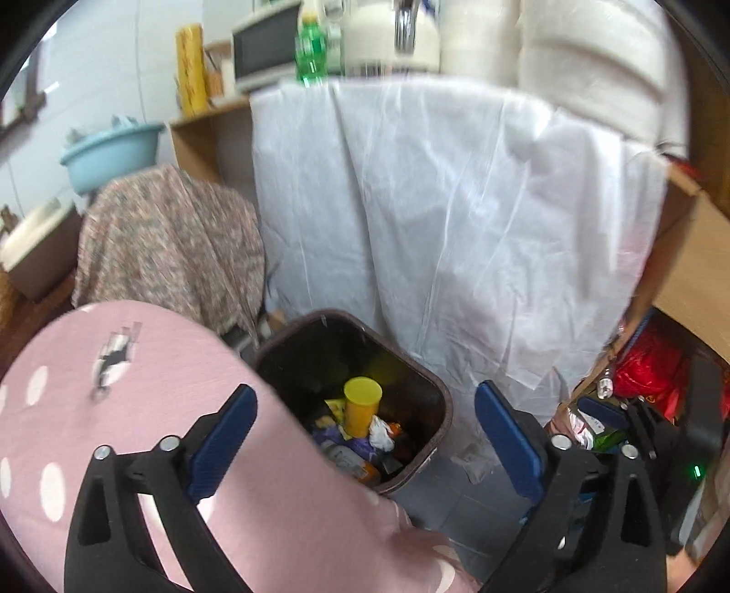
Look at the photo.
Is the crumpled white tissue at column 380, row 434 more than 93 cm from where the picture was taken? (Y/N)
=> N
Estimate the real-world distance between the yellow can at column 361, row 406 and the surface at column 295, row 373.
=> roughly 13.5 cm
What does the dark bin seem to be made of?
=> Plastic, by the look of it
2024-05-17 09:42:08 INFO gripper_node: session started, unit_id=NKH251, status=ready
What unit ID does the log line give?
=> NKH251
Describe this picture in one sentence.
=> A gripper with two blue-padded jaws is held over a cluttered room, with a pink spotted cloth on the left, an open dark bin of rubbish in the middle and a white sheet hanging from a shelf behind it.
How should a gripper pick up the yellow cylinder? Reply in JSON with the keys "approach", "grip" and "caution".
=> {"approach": "come down from above into the open container", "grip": "close the jaws on opposite sides of the cylinder near its top", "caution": "avoid hitting the container walls or snagging the loose items around it"}
